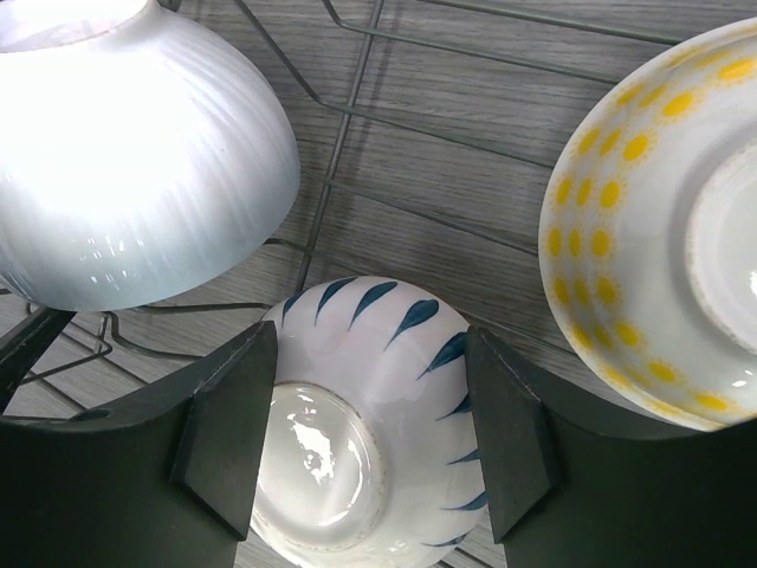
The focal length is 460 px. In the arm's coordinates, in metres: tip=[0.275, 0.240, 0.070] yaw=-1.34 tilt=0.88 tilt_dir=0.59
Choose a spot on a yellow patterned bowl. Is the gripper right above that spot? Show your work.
Yellow patterned bowl: pixel (647, 227)
Spot straight below the gripper: (371, 339)
Gap right in the image: about 0.076 m
Gap up in the image: about 0.035 m
Image right, in the arm's axes = (cos(yaw), sin(yaw)) = (cos(-1.34), sin(-1.34)) = (0.229, -0.973)
Image up, in the arm's axes = (-sin(yaw), cos(yaw)) = (0.973, 0.229)
Move = gap right * image right + gap up * image up = 0.076 * (0.229, -0.973) + 0.035 * (0.973, 0.229) = (0.051, -0.066) m
Goal = tip + move = (0.275, 0.240) + (0.051, -0.066) = (0.326, 0.174) m
Distance to move = sqrt(0.051^2 + (-0.066)^2) = 0.083 m
Lined up (within 0.02 m)? 0.083 >= 0.02, so no
